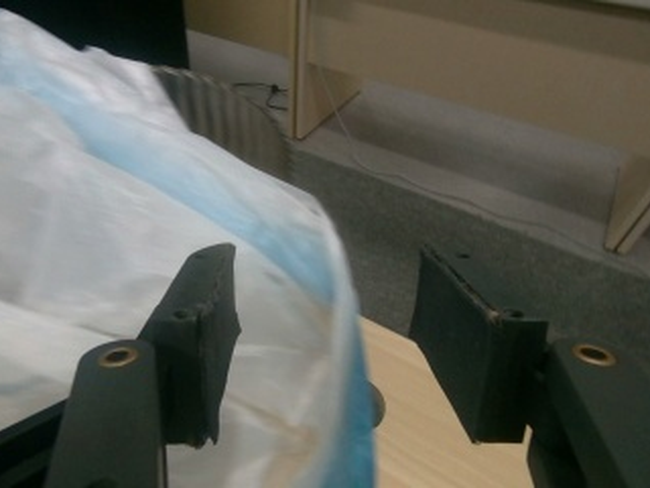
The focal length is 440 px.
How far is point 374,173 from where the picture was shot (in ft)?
5.521

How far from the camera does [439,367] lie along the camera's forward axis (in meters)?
0.091

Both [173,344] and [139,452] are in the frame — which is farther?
[173,344]

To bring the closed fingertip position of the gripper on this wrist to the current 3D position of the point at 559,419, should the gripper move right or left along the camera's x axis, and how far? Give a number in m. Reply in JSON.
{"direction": "right", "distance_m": 0.036}

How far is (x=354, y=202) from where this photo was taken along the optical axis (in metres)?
1.556

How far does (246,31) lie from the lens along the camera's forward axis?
1.612 meters

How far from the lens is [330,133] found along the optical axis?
73.30 inches

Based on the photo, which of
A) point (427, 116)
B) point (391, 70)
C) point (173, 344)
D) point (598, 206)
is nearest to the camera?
point (173, 344)

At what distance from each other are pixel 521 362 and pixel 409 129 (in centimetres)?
196.1

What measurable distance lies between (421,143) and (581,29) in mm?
749

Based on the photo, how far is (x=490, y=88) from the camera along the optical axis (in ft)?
4.476

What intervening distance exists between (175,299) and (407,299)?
1.230 m

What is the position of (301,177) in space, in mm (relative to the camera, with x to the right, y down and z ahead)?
(-89, -243, 1626)

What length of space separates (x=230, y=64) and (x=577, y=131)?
164.1 centimetres

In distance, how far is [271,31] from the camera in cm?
156.4

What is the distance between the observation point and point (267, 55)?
234.8 centimetres

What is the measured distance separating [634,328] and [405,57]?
102.0 centimetres

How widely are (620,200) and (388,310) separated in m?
0.929

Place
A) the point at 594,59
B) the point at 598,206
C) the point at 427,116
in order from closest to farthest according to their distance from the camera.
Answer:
the point at 594,59, the point at 598,206, the point at 427,116

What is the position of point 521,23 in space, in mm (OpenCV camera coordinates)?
(520, -590, 1227)

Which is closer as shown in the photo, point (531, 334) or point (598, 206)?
point (531, 334)

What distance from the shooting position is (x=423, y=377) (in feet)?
1.316

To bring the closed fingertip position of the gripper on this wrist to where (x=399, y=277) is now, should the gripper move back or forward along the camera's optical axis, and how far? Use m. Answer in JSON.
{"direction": "forward", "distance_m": 1.211}

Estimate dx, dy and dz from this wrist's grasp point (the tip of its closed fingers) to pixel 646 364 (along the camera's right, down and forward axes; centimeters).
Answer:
(80.9, 29.7, 107.0)

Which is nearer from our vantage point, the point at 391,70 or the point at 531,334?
the point at 531,334

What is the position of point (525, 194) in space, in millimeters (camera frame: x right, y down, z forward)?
(719, -180, 1665)

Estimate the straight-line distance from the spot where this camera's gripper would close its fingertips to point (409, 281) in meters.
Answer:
1.235
